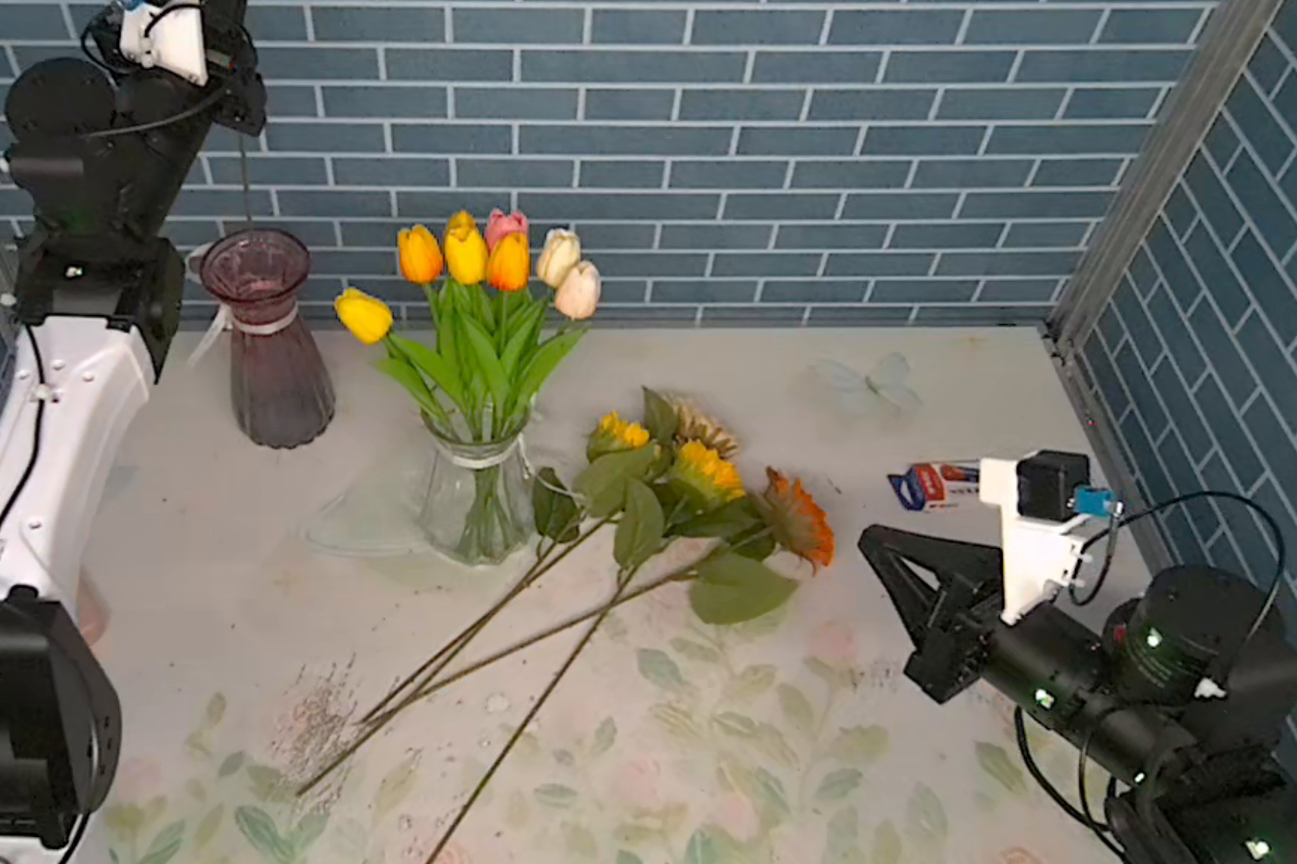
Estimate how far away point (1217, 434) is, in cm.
102.9
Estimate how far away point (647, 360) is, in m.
1.23
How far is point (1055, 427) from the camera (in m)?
1.18
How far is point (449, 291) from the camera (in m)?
0.90
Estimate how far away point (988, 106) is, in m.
1.06
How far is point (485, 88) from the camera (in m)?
1.03
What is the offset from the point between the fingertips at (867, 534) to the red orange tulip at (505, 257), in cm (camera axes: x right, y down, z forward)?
-22.7, -19.7, 15.6
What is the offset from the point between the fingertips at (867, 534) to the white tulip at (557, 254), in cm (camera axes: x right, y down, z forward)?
-18.6, -20.3, 17.9
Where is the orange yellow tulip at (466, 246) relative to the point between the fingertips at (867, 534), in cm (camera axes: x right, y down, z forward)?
-25.8, -20.8, 17.1
